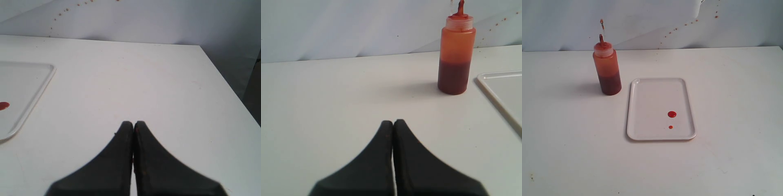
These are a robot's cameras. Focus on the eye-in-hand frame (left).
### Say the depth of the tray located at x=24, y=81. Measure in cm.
46 cm

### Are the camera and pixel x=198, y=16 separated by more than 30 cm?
yes

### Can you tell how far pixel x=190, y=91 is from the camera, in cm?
47 cm

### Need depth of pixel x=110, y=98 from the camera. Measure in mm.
426 mm

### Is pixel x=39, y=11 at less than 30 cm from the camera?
no

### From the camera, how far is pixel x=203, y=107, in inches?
16 in

